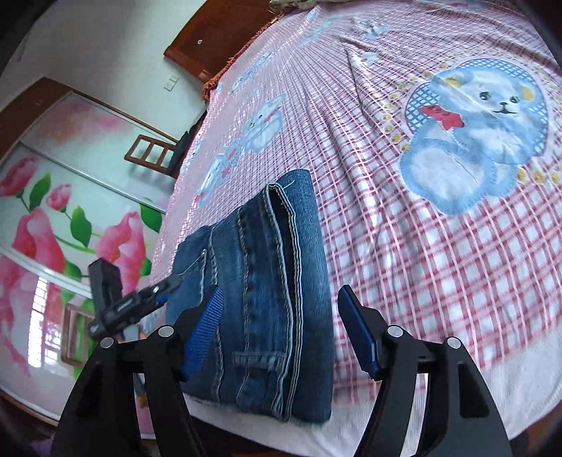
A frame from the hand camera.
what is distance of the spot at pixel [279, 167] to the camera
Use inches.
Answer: 9.7
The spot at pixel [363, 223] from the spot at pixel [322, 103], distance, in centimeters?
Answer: 18.3
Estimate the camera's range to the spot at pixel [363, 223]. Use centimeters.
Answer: 14.1
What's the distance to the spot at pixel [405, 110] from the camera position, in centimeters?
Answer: 14.0
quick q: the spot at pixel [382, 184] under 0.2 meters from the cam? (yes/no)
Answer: yes
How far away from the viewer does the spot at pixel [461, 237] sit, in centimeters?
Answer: 8.9
